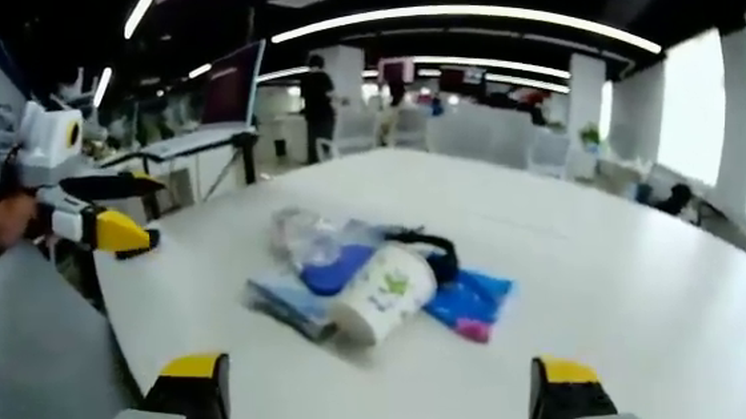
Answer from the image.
<question>Would a line sliding down from the top of the photo reach the white paper cup before the thin white strip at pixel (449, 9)?</question>
<answer>no</answer>
<question>First claim: the white paper cup is closer to the camera than the thin white strip. Second claim: the thin white strip is closer to the camera than the white paper cup. Which should be accepted, the second claim or the first claim?</question>
<answer>the first claim</answer>
<question>To get the thin white strip sharp after focusing on the white paper cup, would the focus have to move farther out?</question>
<answer>yes</answer>
